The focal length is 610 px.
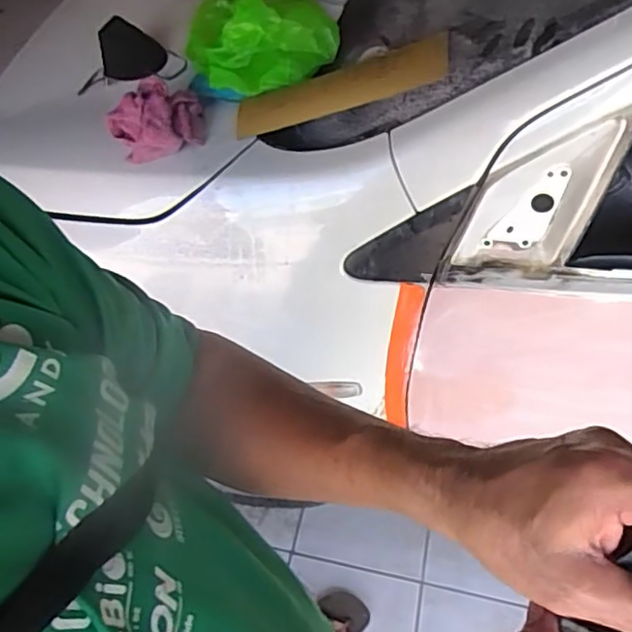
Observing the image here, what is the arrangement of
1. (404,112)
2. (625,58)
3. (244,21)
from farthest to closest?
1. (244,21)
2. (404,112)
3. (625,58)

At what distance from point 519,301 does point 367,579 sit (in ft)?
3.093

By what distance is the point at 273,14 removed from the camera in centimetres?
77.4

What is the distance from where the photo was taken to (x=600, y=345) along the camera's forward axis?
2.454ft

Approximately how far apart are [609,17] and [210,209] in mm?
495

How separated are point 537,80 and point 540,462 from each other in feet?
1.424

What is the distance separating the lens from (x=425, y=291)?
2.483ft

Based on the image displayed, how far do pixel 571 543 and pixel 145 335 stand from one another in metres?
0.250

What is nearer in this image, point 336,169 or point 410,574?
point 336,169

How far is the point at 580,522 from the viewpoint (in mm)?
276

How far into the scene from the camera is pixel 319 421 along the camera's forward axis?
0.381 m

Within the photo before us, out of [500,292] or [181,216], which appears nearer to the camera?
[500,292]

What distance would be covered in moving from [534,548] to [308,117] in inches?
23.89

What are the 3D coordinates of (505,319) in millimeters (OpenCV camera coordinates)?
(234, 4, 761)

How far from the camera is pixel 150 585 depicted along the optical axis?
279mm

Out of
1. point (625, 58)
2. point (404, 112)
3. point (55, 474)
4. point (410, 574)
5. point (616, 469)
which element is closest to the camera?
point (55, 474)

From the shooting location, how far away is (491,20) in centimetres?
67.0

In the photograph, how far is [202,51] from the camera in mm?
847

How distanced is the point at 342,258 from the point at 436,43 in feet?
0.916

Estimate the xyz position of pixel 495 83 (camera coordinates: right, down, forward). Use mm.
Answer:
(183, -237, 616)

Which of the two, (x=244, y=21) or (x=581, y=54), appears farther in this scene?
(x=244, y=21)

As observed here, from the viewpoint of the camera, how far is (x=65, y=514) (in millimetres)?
237

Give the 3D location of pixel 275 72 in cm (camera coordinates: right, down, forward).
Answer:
(-5.5, -32.7, 80.2)
